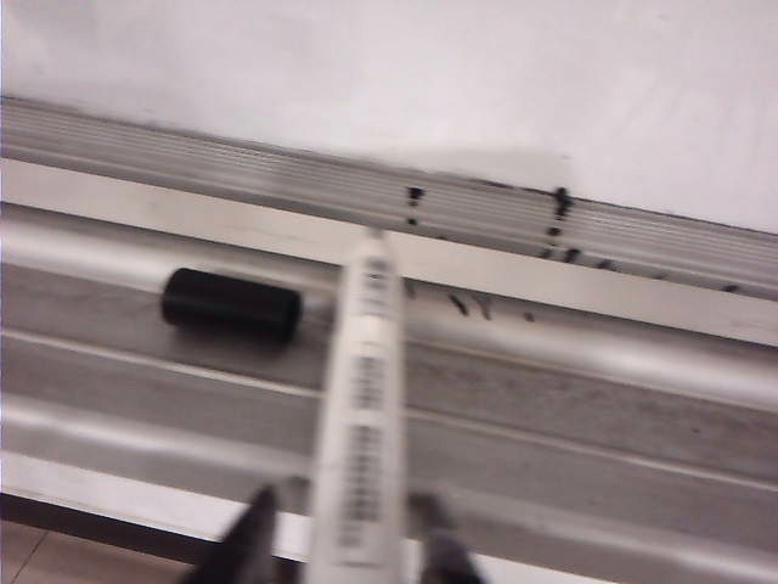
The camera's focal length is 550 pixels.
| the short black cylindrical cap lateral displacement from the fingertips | 0.041 m to the left. |
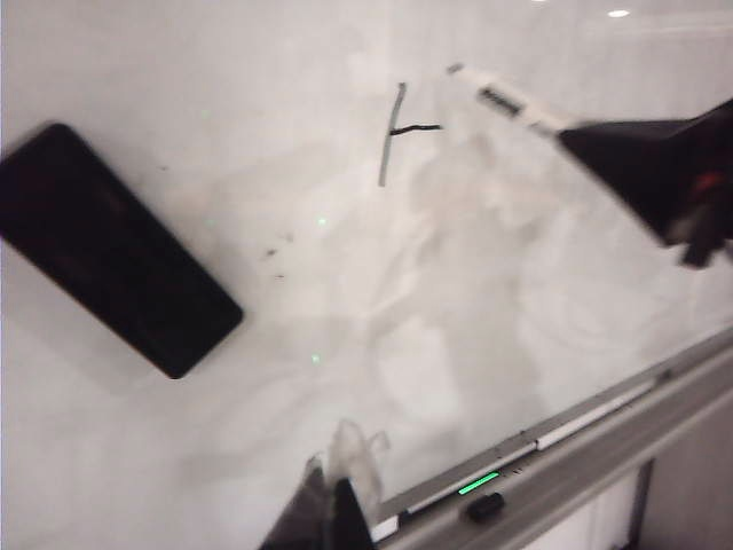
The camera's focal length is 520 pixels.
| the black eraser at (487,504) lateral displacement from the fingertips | 0.106 m to the right. |
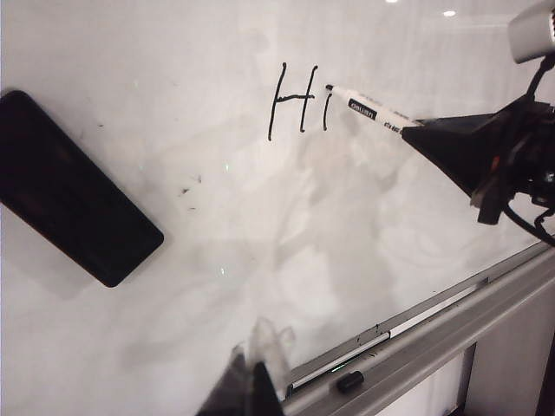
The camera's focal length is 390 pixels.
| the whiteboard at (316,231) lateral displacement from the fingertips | 0.039 m to the right. |
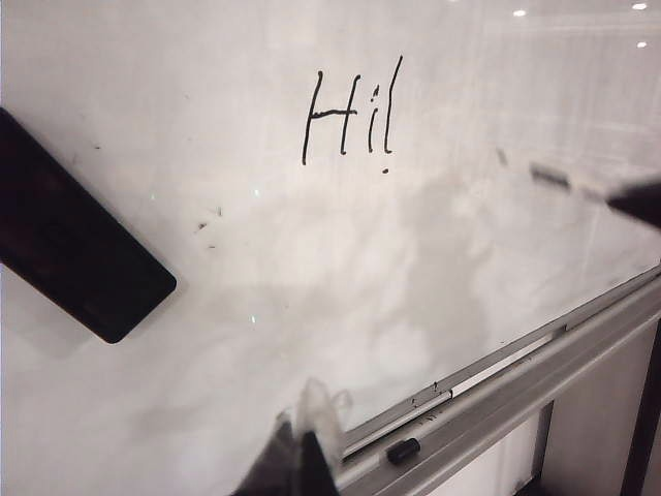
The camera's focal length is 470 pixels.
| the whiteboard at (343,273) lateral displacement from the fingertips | 0.010 m to the right. |
